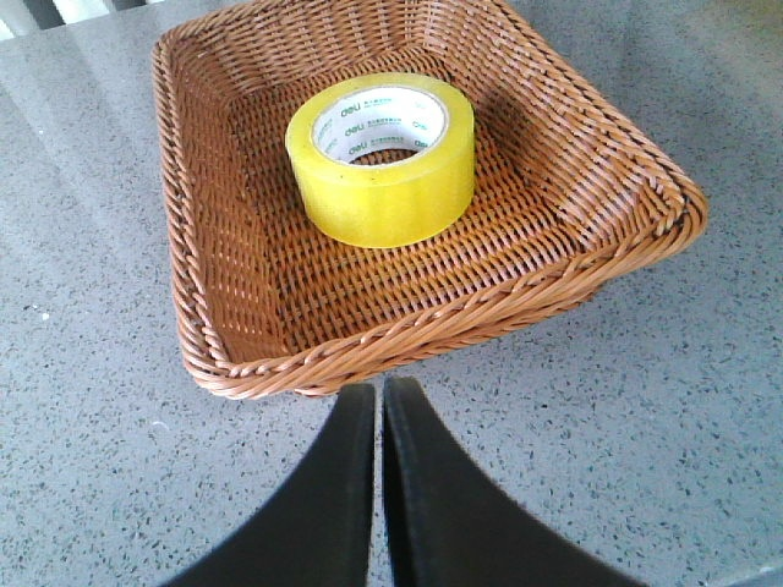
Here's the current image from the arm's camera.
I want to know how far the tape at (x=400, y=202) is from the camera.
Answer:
32.4 centimeters.
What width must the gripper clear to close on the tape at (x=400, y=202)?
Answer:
10.4 centimeters.
